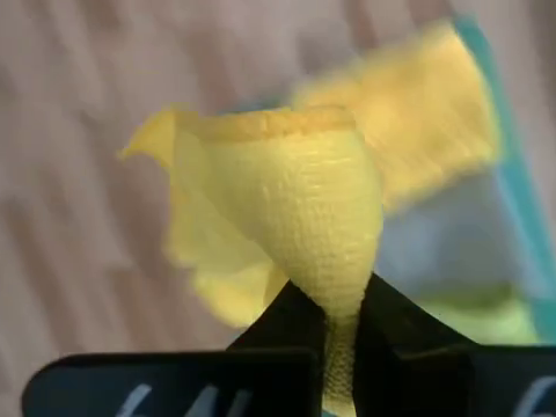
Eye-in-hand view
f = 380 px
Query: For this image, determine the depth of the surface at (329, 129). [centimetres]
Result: approx. 8.5 cm
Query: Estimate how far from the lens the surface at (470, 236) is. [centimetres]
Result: approx. 27.7 cm
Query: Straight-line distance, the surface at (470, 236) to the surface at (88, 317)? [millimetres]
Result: approx. 377 mm
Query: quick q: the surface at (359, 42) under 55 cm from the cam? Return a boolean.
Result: true
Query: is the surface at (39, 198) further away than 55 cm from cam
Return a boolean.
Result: false
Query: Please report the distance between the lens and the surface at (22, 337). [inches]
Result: approx. 16.9 in
